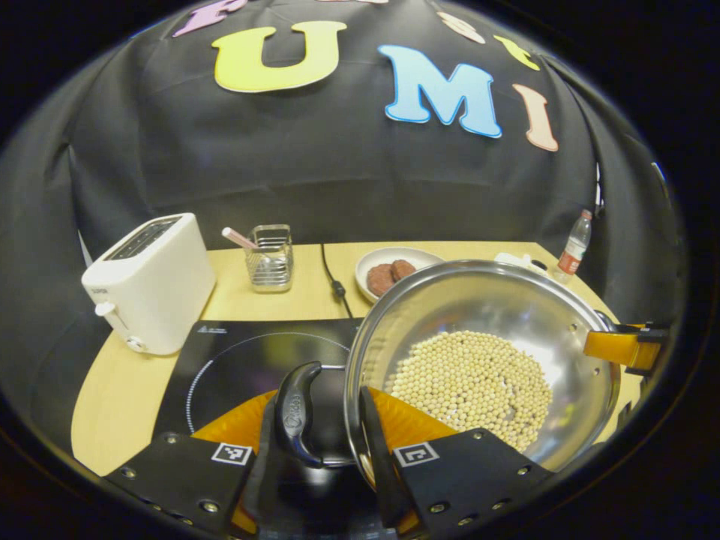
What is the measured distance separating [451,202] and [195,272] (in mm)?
643

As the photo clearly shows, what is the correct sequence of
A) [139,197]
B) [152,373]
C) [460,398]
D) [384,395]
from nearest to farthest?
[384,395], [460,398], [152,373], [139,197]

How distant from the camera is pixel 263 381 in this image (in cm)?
21.3

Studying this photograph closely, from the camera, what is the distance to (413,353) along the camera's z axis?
218mm

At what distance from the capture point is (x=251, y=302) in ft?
1.31

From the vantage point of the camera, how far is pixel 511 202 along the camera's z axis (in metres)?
0.63

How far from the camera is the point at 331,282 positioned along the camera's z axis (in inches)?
18.30

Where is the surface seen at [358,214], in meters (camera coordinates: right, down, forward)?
(0.000, -0.161, 0.594)

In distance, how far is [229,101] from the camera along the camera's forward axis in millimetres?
354

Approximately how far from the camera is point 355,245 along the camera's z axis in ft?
1.97

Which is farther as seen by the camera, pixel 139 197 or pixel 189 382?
pixel 139 197

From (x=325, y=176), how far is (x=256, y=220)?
8.23 inches

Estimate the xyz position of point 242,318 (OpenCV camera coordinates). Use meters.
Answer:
(-0.197, 0.094, 0.363)

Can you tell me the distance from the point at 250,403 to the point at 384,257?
1.469ft

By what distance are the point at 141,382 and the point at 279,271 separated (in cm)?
33.7

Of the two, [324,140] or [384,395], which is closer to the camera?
[384,395]

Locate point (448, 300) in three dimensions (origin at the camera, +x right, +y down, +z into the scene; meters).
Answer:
(0.094, 0.035, 0.237)

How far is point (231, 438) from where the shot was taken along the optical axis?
2.64 inches

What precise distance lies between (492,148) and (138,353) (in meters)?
0.99

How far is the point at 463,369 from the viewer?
0.20m

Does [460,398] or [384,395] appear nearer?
[384,395]

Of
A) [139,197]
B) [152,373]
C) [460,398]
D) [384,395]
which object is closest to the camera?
[384,395]

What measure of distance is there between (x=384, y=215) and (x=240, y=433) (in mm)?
601
